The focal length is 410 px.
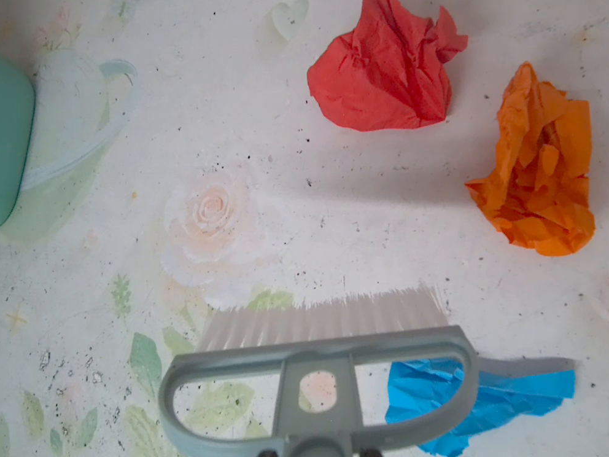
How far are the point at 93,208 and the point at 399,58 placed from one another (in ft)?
0.994

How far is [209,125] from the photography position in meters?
0.352

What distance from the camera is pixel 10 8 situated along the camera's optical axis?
50.8 centimetres

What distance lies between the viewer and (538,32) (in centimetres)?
25.2

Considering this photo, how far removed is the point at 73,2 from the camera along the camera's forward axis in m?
0.458

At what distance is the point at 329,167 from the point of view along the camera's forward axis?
0.298 meters

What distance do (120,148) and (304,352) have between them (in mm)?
326

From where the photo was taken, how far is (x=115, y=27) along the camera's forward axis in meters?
0.423

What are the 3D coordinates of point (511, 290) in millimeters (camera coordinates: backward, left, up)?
(-236, -121, -34)

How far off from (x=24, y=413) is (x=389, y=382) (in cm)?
35.4

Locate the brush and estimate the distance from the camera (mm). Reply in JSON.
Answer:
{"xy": [315, 351], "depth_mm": 137}

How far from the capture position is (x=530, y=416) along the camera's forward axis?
0.222 meters

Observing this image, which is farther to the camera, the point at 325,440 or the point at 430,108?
the point at 430,108

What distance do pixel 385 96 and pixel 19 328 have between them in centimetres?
40.1

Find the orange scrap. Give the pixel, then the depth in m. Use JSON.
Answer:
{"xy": [539, 167], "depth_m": 0.212}

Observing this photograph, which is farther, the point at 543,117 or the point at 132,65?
the point at 132,65

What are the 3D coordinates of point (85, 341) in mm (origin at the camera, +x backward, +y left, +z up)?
(-373, 194, -94)

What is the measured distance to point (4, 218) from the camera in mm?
442

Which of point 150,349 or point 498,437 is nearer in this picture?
point 498,437
